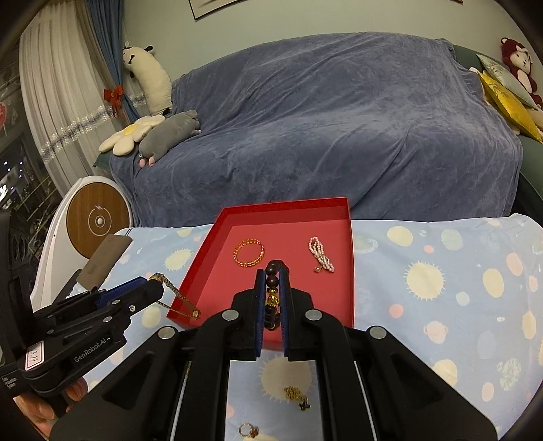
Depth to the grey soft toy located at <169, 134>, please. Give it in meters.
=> Roughly 1.051 m from the viewpoint.
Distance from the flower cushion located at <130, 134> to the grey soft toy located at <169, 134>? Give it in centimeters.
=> Somewhere around 32.5 cm.
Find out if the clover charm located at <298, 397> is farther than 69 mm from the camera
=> yes
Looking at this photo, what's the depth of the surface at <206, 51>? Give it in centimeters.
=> About 117.3 cm.
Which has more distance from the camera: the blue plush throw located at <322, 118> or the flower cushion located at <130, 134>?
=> The flower cushion, it's more distant.
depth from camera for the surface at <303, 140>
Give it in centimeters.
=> The depth is 72.7 cm.
